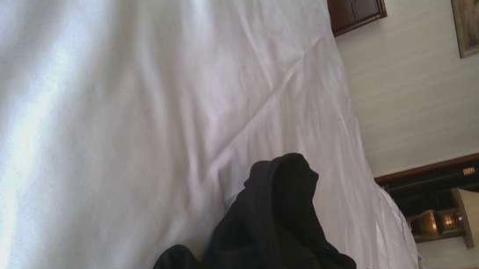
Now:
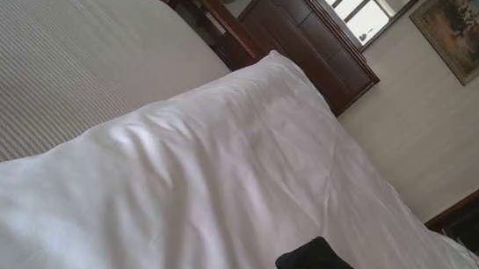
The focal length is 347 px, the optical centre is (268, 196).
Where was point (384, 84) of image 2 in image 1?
[388, 24]
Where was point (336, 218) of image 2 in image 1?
[293, 99]
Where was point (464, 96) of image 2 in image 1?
[456, 69]
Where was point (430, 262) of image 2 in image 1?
[366, 200]
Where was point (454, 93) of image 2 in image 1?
[449, 62]
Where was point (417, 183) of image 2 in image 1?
[378, 139]
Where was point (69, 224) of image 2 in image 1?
out of view
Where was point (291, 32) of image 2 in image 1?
out of view
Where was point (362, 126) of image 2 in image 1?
[349, 61]
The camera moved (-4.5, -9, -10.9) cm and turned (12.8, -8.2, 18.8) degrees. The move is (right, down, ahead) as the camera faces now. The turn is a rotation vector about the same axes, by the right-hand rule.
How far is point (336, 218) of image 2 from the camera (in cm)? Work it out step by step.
Same point in image 1: (293, 99)
Lens distortion: small
With the camera's turn undone = (293, 99) rotated by (-12.8, 8.2, -18.8) degrees = (321, 166)
Parallax in y = 166 - 218 = -52 px
Pixels from centre = 166 - 196 = -30 px
Depth = (focal length · move down - pixels from centre · move ahead) / parallax = (347 · (-9) - (-30) · (-10.9)) / (-52) = (-3123 - 327) / (-52) = -3450 / (-52) = 66.3 cm
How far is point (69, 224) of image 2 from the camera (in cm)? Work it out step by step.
Same point in image 1: out of view, so can't triangulate
Depth ≈ 24.4 cm
